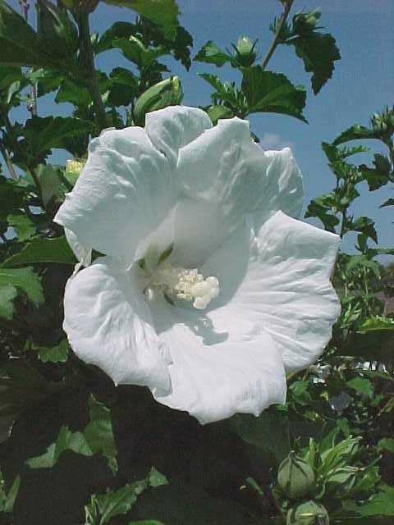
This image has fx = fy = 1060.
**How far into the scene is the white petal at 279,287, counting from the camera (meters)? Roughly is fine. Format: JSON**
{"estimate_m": 0.36}

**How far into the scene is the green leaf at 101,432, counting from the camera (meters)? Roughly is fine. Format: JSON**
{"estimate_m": 0.36}

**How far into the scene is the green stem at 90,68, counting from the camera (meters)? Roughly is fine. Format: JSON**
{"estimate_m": 0.36}

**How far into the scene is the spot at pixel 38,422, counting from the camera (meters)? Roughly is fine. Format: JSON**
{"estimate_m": 0.37}

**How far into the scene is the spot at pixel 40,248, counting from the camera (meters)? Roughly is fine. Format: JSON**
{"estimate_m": 0.34}

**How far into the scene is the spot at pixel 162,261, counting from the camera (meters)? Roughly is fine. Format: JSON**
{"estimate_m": 0.38}

